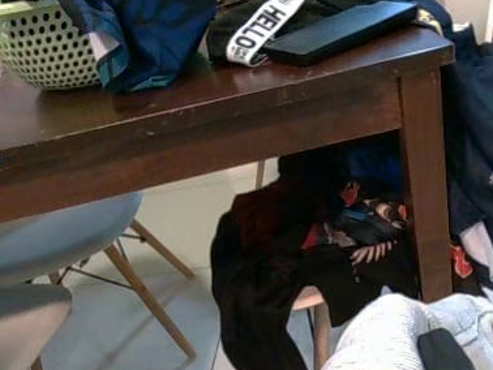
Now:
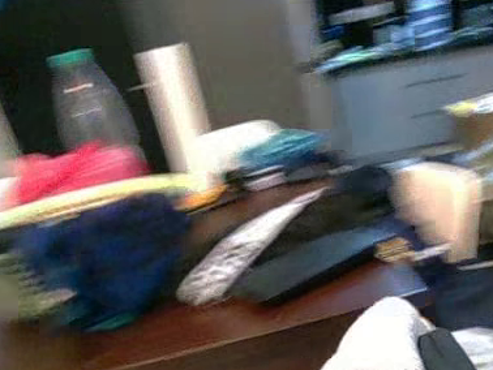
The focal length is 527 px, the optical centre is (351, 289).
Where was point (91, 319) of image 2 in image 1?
[131, 79]
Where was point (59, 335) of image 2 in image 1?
[98, 99]
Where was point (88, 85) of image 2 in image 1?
out of view
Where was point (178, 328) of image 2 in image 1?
[216, 87]
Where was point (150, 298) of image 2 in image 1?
[184, 64]
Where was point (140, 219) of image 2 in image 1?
out of view
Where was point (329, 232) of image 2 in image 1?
[355, 8]
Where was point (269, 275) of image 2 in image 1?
[300, 40]
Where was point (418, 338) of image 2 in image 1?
on the gripper
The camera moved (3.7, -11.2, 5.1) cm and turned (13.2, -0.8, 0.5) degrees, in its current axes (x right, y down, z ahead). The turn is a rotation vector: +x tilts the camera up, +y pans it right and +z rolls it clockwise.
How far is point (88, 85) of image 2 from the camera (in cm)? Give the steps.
Same point in image 1: out of view, so can't triangulate
Estimated depth: about 81.8 cm
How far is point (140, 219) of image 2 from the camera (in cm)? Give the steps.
Same point in image 1: out of view, so can't triangulate
Estimated depth: about 50.3 cm
